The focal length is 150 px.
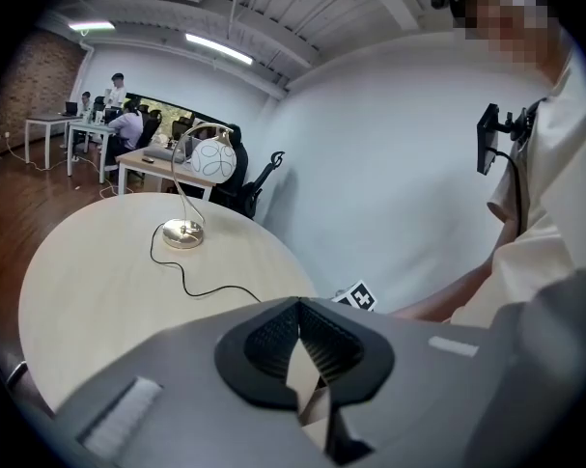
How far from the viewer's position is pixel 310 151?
131.1cm

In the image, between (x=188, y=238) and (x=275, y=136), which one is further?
(x=275, y=136)

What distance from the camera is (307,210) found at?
119.7cm

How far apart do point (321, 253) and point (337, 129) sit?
1.051 m

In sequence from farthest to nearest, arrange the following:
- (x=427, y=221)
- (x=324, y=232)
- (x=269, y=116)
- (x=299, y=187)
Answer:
1. (x=269, y=116)
2. (x=299, y=187)
3. (x=324, y=232)
4. (x=427, y=221)

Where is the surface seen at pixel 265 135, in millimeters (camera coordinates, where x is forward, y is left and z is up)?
(2586, 576, 1993)

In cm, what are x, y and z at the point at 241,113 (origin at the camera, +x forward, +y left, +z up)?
(267.9, 119.9, 277.8)

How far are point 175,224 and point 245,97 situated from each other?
12.343ft

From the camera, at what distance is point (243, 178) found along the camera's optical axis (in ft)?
4.689

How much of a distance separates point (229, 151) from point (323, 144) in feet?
3.624

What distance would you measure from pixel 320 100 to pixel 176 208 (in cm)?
187.1

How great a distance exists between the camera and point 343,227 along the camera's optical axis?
0.900 metres

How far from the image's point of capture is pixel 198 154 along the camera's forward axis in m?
0.302

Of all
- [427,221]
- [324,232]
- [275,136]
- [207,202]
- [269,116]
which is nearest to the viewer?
[427,221]

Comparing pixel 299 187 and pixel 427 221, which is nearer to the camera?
pixel 427 221

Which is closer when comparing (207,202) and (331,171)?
(207,202)

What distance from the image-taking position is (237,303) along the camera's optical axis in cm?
37.4

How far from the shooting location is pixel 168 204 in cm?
54.3

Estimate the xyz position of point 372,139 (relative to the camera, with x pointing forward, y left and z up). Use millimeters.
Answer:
(790, -525, 628)

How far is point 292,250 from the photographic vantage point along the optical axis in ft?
4.153

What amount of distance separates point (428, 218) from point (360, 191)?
42.0cm

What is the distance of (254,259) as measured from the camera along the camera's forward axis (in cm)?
56.5

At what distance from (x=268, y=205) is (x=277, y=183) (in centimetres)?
28.4
